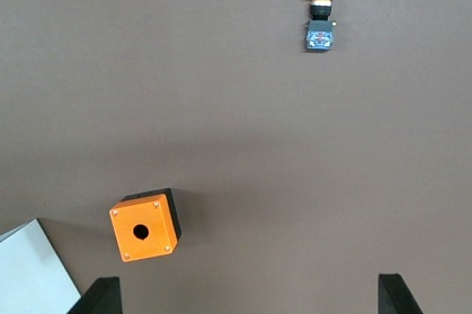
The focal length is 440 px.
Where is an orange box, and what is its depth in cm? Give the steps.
Pixel: (144, 218)
Opposite edges: (115, 233), (177, 217)
Apparent span = √((177 − 115)² + (233 − 217)²) = 64 px
True span ≈ 8.6 cm
Depth = focal length × true span ÷ apparent span = 440 × 8.6 ÷ 64 = 59.1 cm
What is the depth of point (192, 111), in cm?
63.1
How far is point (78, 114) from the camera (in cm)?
63.3
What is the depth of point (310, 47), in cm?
59.5
